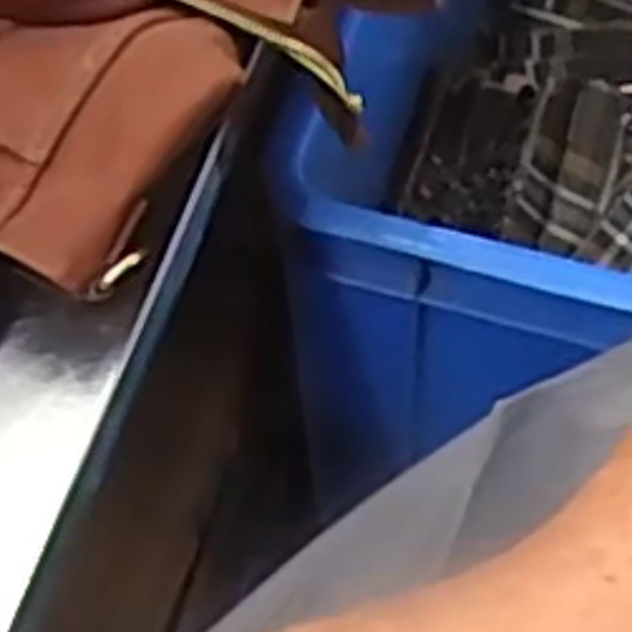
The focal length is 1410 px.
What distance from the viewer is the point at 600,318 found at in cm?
62.3

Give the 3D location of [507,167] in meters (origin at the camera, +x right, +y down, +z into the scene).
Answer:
(0.121, -0.094, 0.885)

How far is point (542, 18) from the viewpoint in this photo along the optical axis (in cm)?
109.1

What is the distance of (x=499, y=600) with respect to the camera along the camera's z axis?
0.217m

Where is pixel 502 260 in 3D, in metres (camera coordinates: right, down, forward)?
(0.082, -0.025, 0.618)

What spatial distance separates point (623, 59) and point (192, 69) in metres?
0.642

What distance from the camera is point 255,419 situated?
3.192 feet

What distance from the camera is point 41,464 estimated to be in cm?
49.2

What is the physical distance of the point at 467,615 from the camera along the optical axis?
0.215m

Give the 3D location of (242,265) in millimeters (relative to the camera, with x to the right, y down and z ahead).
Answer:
(-48, -34, 937)

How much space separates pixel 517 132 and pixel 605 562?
69.3cm

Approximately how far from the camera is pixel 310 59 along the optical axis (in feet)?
1.763

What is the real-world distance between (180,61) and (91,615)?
33.6 cm

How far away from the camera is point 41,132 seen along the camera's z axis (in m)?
0.482

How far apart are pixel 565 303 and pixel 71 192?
248 mm

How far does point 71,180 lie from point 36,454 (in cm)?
9.6

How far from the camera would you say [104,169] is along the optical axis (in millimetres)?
470

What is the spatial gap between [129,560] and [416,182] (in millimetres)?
319
